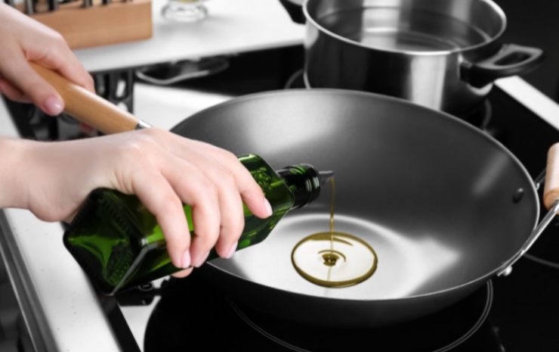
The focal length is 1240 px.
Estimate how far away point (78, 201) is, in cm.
95.6
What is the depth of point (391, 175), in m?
1.282
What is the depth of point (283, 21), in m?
1.532
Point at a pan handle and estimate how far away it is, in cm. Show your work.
Location: (90, 105)
Opposite edges: (29, 63), (149, 126)
Apparent size = √((149 - 29)² + (126 - 63)²) = 136 px
Actual size ≈ 12.2 cm
Depth = focal length · actual size / apparent size = 1240 · 12.2 / 136 = 111.2 cm
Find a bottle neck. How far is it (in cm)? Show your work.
Location: (301, 183)
Opposite edges: (292, 165), (311, 201)
Apparent size = √((311 - 292)² + (201 - 165)²) = 41 px
Actual size ≈ 3.5 cm
Depth = focal length · actual size / apparent size = 1240 · 3.5 / 41 = 105.9 cm
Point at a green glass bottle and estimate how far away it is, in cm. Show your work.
Location: (140, 238)
Opposite edges: (72, 254), (319, 182)
Apparent size = √((319 - 72)² + (254 - 182)²) = 257 px
Actual size ≈ 19.6 cm
Depth = focal length · actual size / apparent size = 1240 · 19.6 / 257 = 94.6 cm
